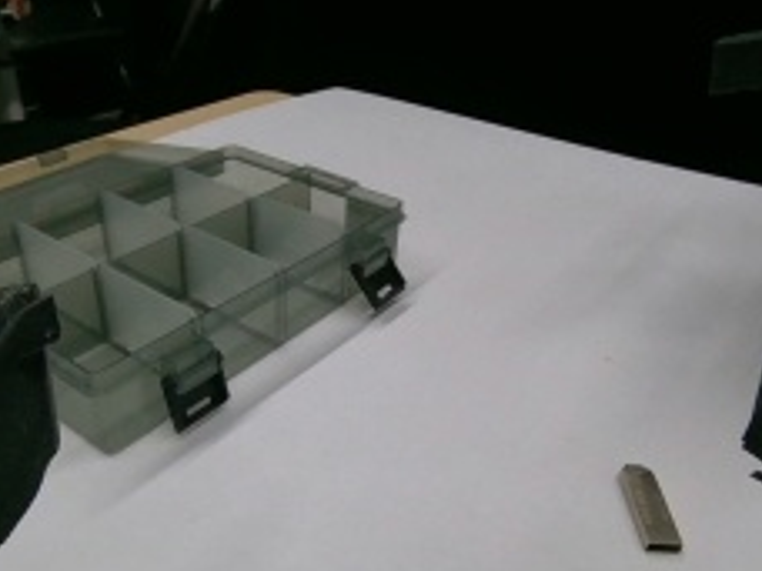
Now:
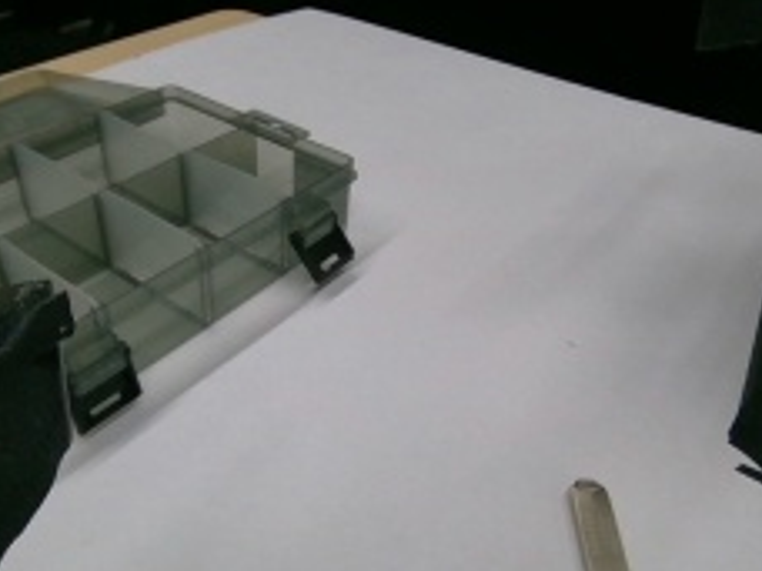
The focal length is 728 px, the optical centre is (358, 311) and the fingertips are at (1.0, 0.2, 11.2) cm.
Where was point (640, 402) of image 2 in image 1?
[674, 403]
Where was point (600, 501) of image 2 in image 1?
[648, 481]
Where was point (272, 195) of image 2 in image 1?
[334, 231]
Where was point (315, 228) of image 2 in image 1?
[373, 260]
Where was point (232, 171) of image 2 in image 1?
[296, 212]
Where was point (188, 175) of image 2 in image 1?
[255, 218]
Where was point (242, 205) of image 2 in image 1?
[304, 242]
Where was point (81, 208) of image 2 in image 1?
[167, 243]
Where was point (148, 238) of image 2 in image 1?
[226, 267]
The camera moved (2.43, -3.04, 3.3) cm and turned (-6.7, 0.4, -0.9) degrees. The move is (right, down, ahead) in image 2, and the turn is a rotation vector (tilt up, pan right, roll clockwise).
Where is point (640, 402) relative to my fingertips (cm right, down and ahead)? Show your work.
Match in image 1: (674, 403)
Lens distortion: small
Without the rotation = (674, 403) rotated by (6.7, -0.4, 0.9) degrees = (665, 322)
Parallax in y = 322 - 402 = -80 px
Pixels from centre = 322 - 311 = 11 px
Depth = (focal length · move down - pixels from centre · move ahead) / parallax = (728 · (-3.04) - 11 · 3.3) / (-80) = (-2213.12 - 36.3) / (-80) = -2249.42 / (-80) = 28.1 cm
Right of the camera = (x - centre x) · depth / focal length = (640 - 358) · 28.1 / 728 = 10.9 cm
Down from the camera = (y - centre y) · depth / focal length = (402 - 311) · 28.1 / 728 = 3.5 cm
Offset = (right, down, depth) - fingertips = (10.9, 3.5, 28.1) - (1.0, 0.2, 11.2) = (9.9, 3.3, 16.9) cm
Between the fingers? no
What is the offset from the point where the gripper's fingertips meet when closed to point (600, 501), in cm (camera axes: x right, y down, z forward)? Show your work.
Match in image 1: (648, 481)
Lens distortion: small
Without the rotation = (648, 481) rotated by (6.7, -0.4, 0.9) degrees = (634, 397)
Parallax in y = 397 - 501 = -104 px
Pixels from centre = 397 - 311 = 86 px
Depth = (focal length · move down - pixels from centre · move ahead) / parallax = (728 · (-3.04) - 86 · 3.3) / (-104) = (-2213.12 - 283.8) / (-104) = -2496.92 / (-104) = 24.0 cm
Right of the camera = (x - centre x) · depth / focal length = (600 - 358) · 24.0 / 728 = 8.0 cm
Down from the camera = (y - centre y) · depth / focal length = (501 - 311) · 24.0 / 728 = 6.3 cm
Offset = (right, down, depth) - fingertips = (8.0, 6.3, 24.0) - (1.0, 0.2, 11.2) = (7.0, 6.1, 12.8) cm
Between the fingers? no
